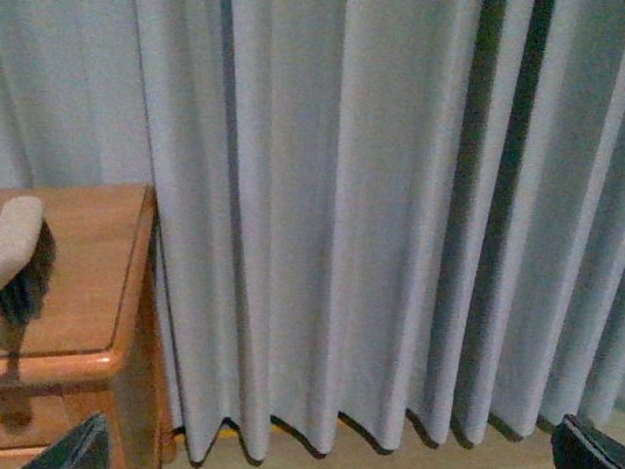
Does the end effector have to travel left to line up with the brush at 14,265? Answer yes or no.
yes
Does the TCP fall short of the brush at 14,265 after 40 cm along its heading? Answer yes or no.
no
